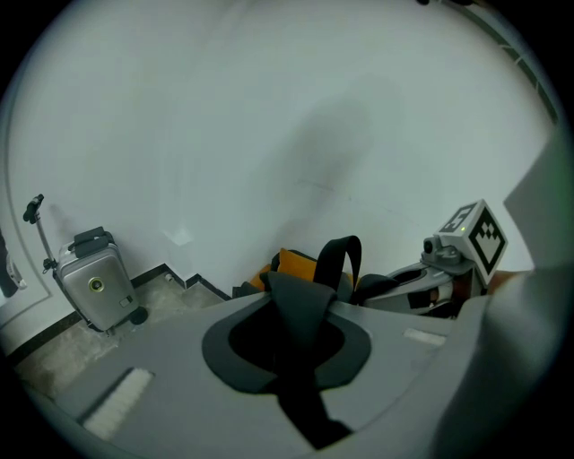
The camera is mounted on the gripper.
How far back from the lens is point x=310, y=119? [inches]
About 17 in.
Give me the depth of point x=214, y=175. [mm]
Point x=214, y=175 sits about 642 mm away.
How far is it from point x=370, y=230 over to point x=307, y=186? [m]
They're about 0.31 m apart.
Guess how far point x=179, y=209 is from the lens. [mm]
The camera is 813 mm from point x=179, y=209.
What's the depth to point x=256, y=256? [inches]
Estimated at 27 in.
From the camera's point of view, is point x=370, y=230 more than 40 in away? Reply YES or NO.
NO
